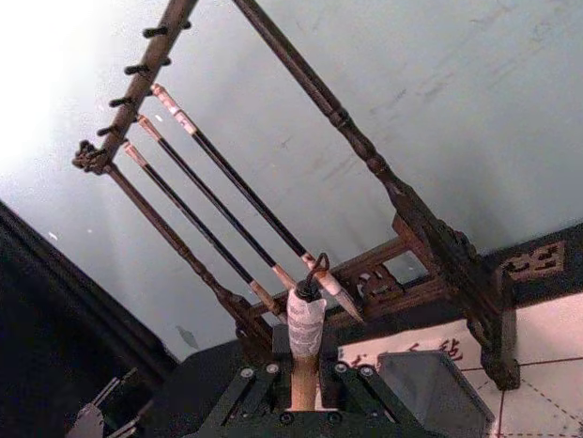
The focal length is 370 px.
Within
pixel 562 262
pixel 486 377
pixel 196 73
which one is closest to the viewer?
pixel 486 377

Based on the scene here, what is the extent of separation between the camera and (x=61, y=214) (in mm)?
828

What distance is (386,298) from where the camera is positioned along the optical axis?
316 millimetres

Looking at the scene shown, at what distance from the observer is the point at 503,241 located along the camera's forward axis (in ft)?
1.19

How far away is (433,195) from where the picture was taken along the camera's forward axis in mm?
373

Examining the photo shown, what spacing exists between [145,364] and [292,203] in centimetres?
73.9

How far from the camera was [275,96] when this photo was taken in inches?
15.49

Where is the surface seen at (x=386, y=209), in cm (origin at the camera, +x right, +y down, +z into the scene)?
(10.4, -1.1, 40.9)

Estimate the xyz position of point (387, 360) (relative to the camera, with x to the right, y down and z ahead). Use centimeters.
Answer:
(6.2, 9.2, 24.0)

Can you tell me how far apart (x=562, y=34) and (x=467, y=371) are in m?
0.25

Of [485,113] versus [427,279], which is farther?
[427,279]

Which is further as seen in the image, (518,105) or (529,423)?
(518,105)

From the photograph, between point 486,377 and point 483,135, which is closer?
point 486,377

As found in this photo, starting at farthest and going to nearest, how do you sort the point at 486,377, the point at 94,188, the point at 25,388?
1. the point at 25,388
2. the point at 94,188
3. the point at 486,377

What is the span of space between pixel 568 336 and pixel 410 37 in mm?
248

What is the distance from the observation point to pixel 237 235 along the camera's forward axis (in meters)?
0.56

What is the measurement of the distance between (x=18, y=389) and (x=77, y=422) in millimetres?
565

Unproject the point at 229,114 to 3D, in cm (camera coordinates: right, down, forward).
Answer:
(-7.3, -12.4, 43.5)

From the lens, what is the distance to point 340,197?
1.413ft

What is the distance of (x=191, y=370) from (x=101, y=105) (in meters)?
0.58

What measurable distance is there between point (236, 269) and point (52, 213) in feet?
2.30

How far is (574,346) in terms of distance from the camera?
0.763 feet

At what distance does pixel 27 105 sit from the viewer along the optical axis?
2.094 ft
